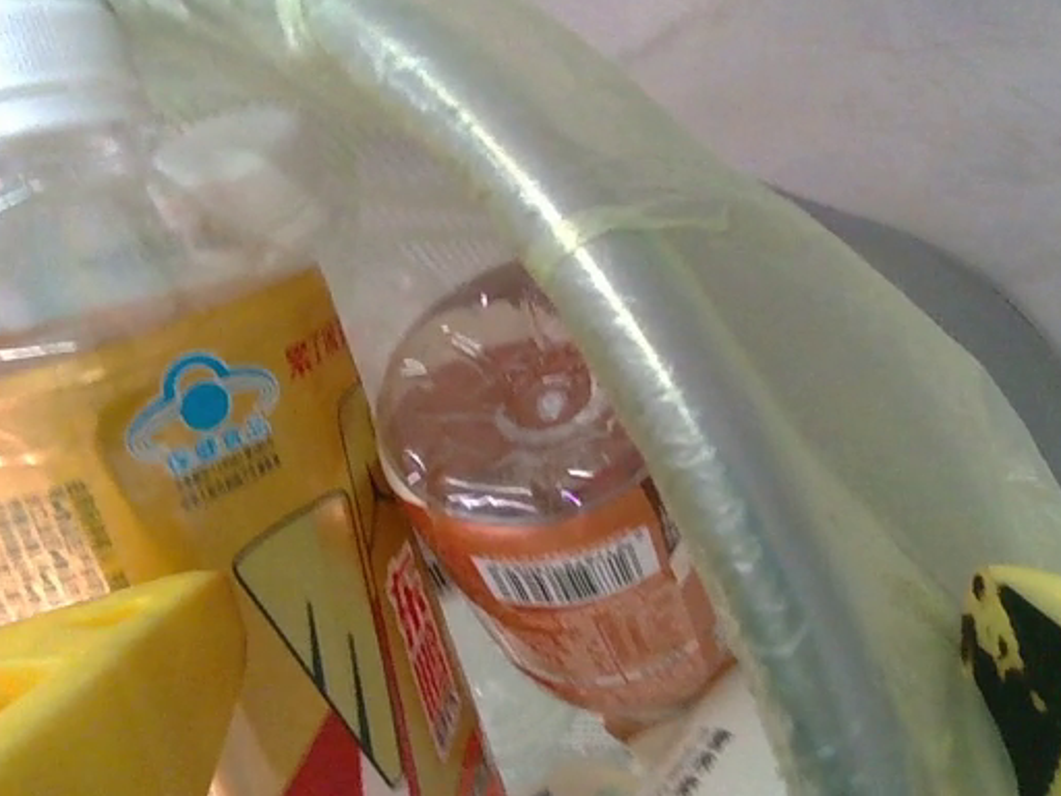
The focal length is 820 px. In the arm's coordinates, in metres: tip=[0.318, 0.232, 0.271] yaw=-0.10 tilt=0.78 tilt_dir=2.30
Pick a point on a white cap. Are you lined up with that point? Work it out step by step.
White cap: pixel (52, 63)
Going straight down, the gripper lands at: (1010, 417)
Gap right in the picture ~ -0.070 m
Gap up in the picture ~ 0.070 m
Picture right, in the arm's axes = (cos(yaw), sin(yaw)) = (cos(-0.10), sin(-0.10)) = (0.995, -0.100)
Picture up, in the arm's axes = (-sin(yaw), cos(yaw)) = (0.100, 0.995)
Move = gap right * picture right + gap up * picture up = -0.070 * (0.995, -0.100) + 0.070 * (0.100, 0.995) = (-0.063, 0.077) m
Target = tip + move = (0.318, 0.232) + (-0.063, 0.077) = (0.255, 0.309) m
Distance to move = sqrt((-0.063)**2 + 0.077**2) = 0.099 m
Lined up (within 0.02 m)? 0.099 >= 0.02, so no
